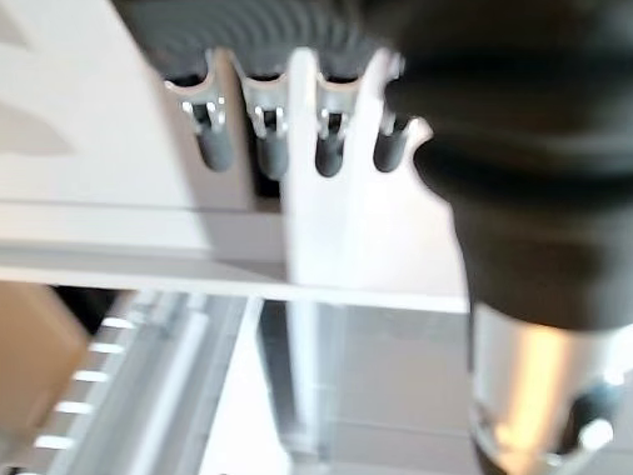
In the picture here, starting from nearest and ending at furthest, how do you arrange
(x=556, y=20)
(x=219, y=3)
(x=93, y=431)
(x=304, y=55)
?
(x=556, y=20) → (x=219, y=3) → (x=304, y=55) → (x=93, y=431)

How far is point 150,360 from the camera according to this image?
33.2cm

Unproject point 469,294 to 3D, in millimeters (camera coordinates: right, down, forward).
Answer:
(30, 11, 76)

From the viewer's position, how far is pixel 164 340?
1.138ft

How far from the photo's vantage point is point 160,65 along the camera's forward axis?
0.296 feet

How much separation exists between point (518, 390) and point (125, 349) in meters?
0.346

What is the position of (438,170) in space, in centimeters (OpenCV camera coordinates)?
(2.0, -1.1, 6.6)

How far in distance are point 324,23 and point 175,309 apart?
1.139 feet

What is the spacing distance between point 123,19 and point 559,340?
0.310ft

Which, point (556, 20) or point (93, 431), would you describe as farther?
point (93, 431)

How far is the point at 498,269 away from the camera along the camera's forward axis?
0.214ft

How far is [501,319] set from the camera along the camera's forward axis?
0.070 metres

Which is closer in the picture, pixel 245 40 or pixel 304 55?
pixel 245 40

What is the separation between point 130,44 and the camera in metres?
0.194

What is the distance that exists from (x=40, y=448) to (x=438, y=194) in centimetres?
35.3

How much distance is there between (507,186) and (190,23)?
0.193 ft

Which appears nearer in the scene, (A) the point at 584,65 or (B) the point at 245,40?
(A) the point at 584,65

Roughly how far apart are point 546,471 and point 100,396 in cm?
32.8

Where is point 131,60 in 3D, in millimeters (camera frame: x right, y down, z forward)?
(-87, -83, 198)

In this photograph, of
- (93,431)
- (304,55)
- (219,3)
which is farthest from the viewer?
(93,431)

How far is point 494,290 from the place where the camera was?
0.224 feet

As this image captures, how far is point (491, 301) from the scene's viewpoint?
7.0cm

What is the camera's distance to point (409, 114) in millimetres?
64
